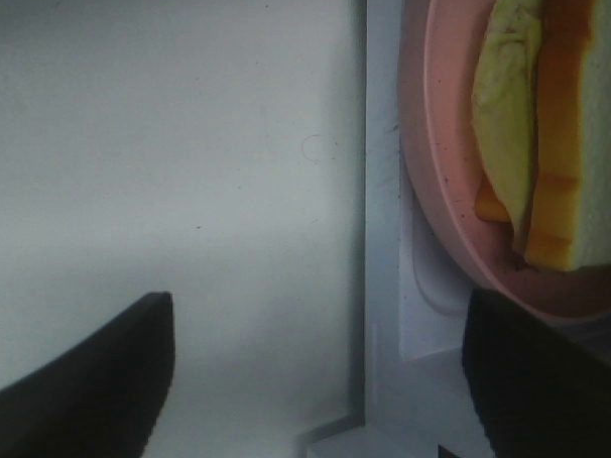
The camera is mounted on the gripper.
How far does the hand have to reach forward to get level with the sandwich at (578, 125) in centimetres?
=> 11 centimeters.
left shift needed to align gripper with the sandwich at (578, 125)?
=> No.
